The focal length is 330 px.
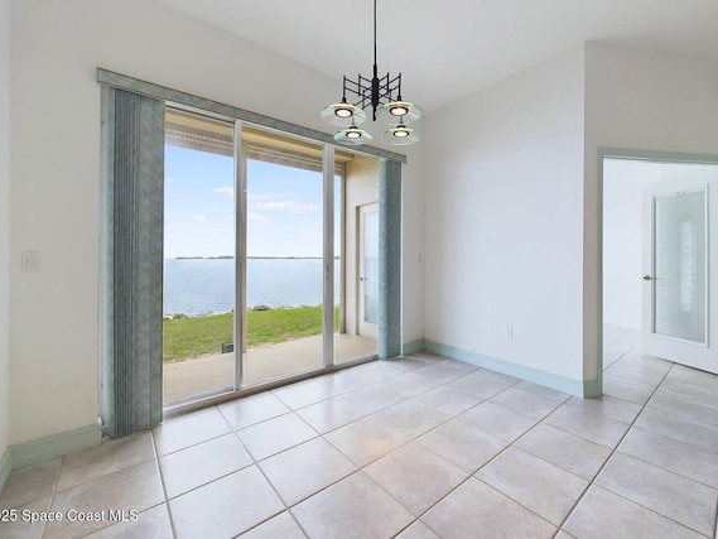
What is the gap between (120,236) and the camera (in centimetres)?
237

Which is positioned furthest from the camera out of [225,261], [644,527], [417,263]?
[417,263]

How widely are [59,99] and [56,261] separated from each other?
1031 millimetres

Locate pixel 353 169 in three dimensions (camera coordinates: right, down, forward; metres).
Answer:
(-0.06, -1.42, 4.65)

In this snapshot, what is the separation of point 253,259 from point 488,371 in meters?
2.81

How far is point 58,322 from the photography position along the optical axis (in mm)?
2182

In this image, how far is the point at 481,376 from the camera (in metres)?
3.40

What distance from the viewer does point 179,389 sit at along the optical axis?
118 inches

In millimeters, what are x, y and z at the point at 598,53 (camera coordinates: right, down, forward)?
(2166, -1943, 2827)

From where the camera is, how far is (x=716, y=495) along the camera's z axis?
1628 mm

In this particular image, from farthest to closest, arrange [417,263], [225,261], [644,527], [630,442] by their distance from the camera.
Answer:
1. [417,263]
2. [225,261]
3. [630,442]
4. [644,527]

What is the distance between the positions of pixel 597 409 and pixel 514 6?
3278mm

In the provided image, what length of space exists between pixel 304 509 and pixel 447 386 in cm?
189

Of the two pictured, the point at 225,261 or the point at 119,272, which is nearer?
the point at 119,272

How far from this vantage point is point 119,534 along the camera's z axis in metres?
1.55

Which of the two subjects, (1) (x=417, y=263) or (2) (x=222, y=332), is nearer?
(2) (x=222, y=332)

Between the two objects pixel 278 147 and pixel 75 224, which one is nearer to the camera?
pixel 75 224

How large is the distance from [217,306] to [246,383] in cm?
79

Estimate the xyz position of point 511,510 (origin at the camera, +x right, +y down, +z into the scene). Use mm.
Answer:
(769, 1207, 1595)

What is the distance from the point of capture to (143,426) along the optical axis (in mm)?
2453

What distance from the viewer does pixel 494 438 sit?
7.34ft

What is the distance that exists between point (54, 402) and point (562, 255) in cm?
406

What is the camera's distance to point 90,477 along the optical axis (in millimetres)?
1953
